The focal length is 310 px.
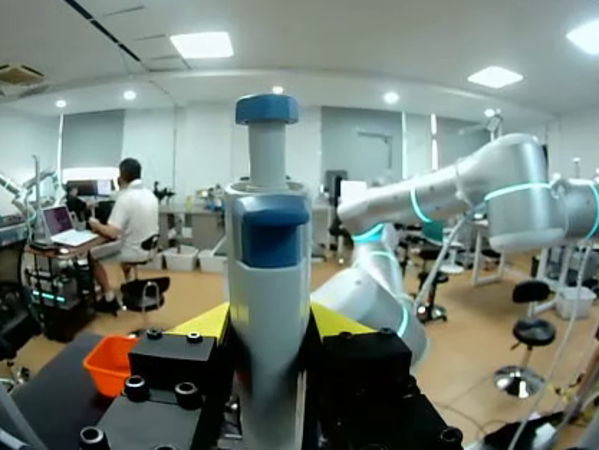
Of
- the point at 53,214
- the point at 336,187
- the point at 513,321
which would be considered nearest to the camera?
the point at 53,214

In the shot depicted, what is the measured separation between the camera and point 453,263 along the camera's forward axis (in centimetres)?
401.8

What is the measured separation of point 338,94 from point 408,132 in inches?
75.49

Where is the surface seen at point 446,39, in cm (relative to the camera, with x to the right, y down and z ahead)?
(155.8, -180.5, 242.2)

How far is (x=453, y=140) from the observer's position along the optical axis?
5.50 metres

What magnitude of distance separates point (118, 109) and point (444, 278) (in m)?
5.89

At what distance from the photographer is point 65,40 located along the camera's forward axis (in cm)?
193.3

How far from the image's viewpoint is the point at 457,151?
5515mm

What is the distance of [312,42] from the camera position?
279.9cm

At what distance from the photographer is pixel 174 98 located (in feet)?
14.59

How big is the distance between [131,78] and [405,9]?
3408 mm

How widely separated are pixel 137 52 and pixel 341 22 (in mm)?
2236

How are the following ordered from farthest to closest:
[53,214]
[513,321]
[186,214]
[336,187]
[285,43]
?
1. [336,187]
2. [186,214]
3. [285,43]
4. [513,321]
5. [53,214]

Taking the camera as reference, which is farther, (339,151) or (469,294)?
(339,151)

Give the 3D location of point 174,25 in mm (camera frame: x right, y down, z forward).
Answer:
(-1122, -1828, 2192)

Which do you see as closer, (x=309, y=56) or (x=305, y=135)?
(x=309, y=56)

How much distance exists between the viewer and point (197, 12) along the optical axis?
201.2 cm

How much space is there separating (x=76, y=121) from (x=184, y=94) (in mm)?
2723

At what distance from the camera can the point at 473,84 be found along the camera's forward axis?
370.5cm

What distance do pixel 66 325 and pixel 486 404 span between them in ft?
9.98

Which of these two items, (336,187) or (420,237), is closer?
(420,237)

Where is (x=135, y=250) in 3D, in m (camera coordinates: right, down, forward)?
(-1.373, 0.249, 2.320)

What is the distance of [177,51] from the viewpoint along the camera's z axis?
2777mm
